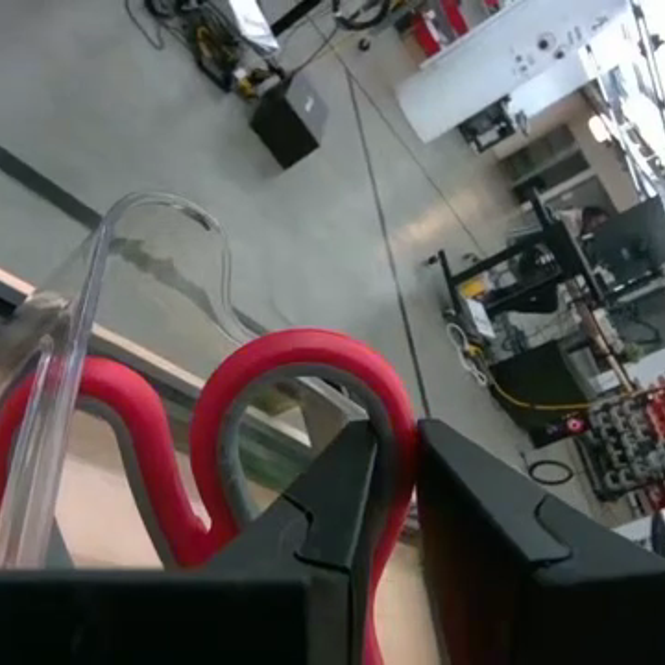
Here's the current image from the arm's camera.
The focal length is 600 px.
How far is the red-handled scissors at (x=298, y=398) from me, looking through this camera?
0.296 m
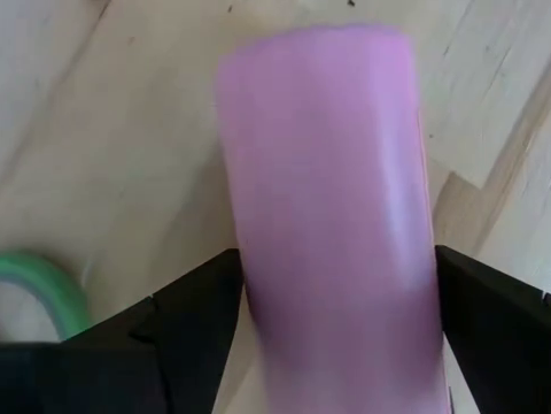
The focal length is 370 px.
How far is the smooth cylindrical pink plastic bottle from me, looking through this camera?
0.085 m
